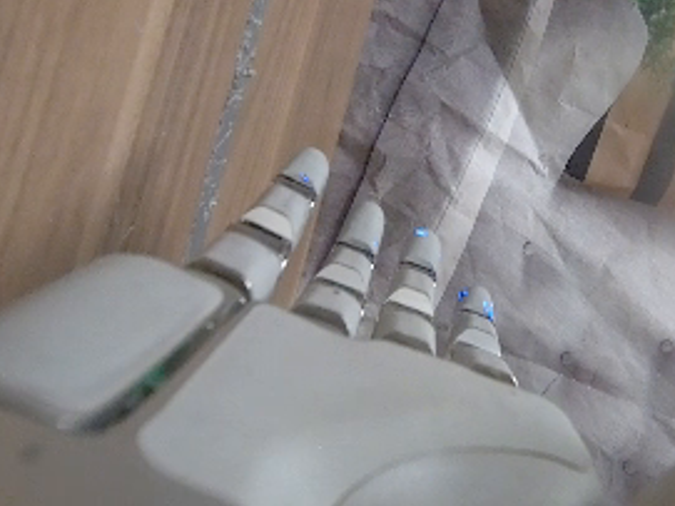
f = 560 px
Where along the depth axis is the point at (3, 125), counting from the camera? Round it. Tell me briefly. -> I'd estimate 16cm.
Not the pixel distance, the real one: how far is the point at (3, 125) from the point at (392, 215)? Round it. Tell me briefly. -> Close to 39cm.
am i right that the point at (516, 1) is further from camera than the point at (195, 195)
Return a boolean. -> true
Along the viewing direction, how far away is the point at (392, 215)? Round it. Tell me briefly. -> Approximately 53cm.
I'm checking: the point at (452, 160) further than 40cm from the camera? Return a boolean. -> true
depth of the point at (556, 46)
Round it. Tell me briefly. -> Looks like 50cm.
